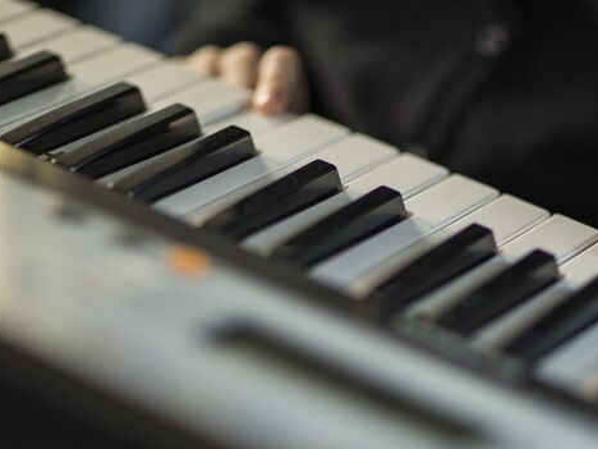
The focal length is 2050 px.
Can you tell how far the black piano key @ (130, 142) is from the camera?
Close to 0.994 m.

